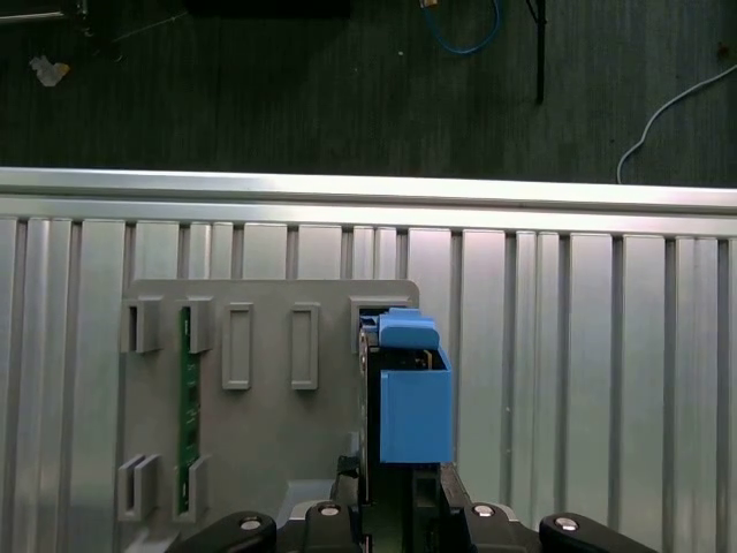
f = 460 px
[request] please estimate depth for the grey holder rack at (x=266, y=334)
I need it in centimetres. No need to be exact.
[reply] 32 cm.
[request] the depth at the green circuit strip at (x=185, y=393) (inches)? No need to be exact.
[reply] 12 in.
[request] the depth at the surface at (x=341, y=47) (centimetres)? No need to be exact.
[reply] 117 cm.
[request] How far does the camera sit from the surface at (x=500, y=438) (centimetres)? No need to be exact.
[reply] 33 cm.
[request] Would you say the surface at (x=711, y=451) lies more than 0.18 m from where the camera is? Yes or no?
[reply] Yes.
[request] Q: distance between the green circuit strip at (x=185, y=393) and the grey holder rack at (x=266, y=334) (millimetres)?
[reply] 64 mm.
